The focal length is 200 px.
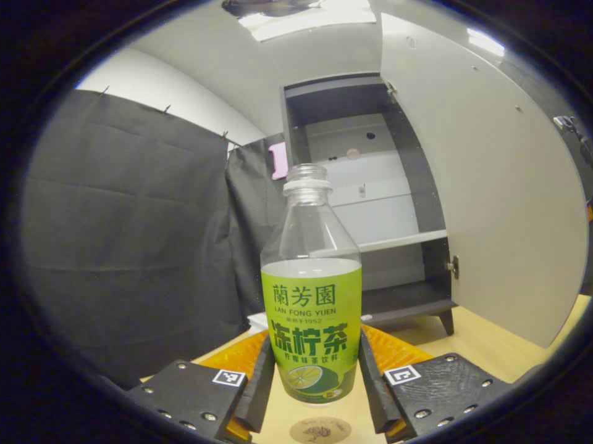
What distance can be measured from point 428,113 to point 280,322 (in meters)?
0.531

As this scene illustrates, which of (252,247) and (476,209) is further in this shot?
(252,247)

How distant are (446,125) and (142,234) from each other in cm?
118.7

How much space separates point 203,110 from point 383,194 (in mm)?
2138

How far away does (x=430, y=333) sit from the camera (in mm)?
405

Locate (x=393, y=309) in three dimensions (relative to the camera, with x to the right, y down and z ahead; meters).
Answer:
(0.268, 0.277, 0.451)

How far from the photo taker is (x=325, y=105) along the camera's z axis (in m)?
0.670

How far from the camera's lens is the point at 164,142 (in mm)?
925

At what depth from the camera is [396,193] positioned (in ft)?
2.293

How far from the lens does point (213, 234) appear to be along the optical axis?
1138mm

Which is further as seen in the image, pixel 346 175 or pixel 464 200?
pixel 346 175

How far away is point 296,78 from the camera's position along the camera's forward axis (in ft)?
6.080

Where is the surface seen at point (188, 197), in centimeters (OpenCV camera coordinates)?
(-64.7, -16.5, 104.3)

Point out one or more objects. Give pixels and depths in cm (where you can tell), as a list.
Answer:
- coaster (320, 430)
- bottle (311, 296): 9.3 cm
- cabinet (366, 203): 73.2 cm

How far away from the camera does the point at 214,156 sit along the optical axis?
133.4 cm

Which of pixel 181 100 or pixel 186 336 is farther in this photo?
pixel 181 100

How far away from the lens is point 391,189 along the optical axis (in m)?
0.706

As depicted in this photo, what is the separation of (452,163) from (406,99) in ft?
0.925
